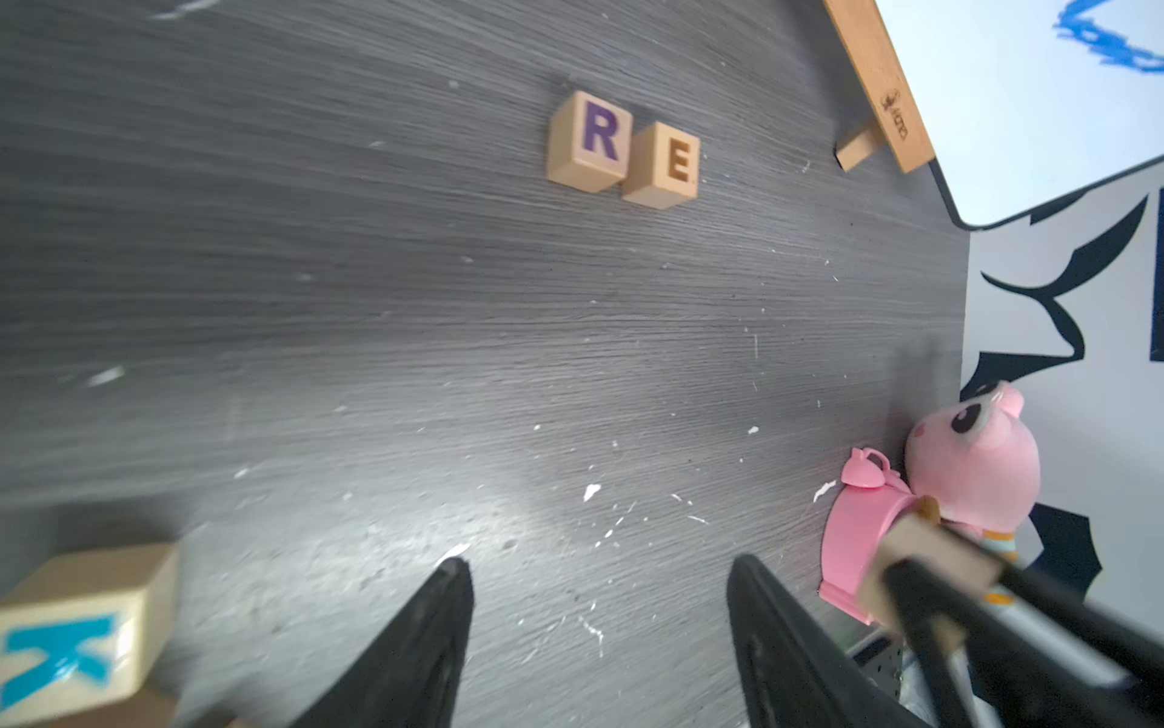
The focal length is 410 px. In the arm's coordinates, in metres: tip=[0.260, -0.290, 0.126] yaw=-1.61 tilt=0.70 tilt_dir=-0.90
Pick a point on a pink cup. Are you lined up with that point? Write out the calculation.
Pink cup: pixel (862, 535)
Where the gripper would land if it went straight down: (461, 463)
Gap right in the image ≈ 0.311 m
Gap up in the image ≈ -0.096 m
Image right, in the arm's axes = (cos(yaw), sin(yaw)) = (cos(-1.61), sin(-1.61)) = (-0.039, -0.999)
Image up, in the arm's axes = (-sin(yaw), cos(yaw)) = (0.999, -0.039)
Move = gap right · image right + gap up · image up = 0.311 · (-0.039, -0.999) + (-0.096) · (0.999, -0.039) = (-0.108, -0.307) m
Target = tip + move = (0.260, -0.290) + (-0.108, -0.307) = (0.152, -0.597) m
Length of the move = √((-0.108)² + (-0.307)²) = 0.325 m
Lined up (within 0.02 m)? 0.325 ≥ 0.02, so no
